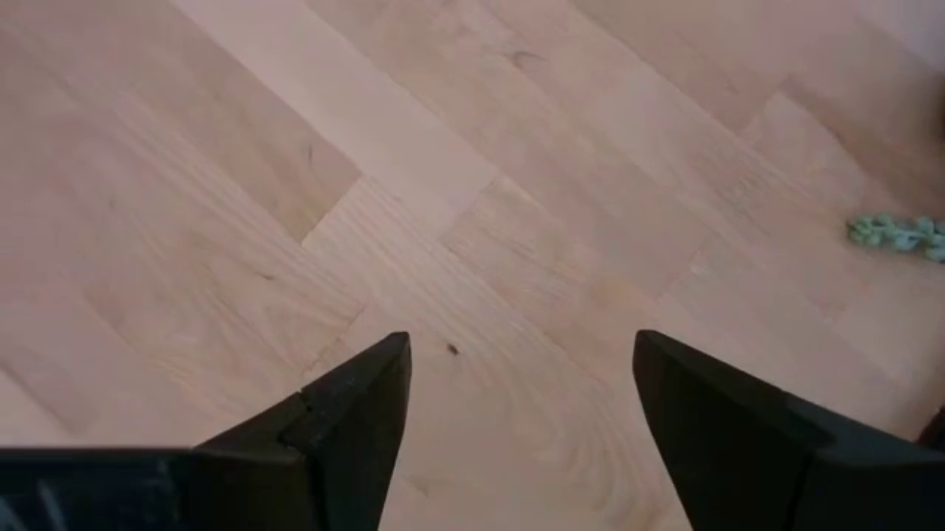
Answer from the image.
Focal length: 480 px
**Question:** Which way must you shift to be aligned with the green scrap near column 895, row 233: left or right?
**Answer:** right

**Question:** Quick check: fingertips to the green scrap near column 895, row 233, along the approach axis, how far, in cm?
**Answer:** approximately 12.5 cm

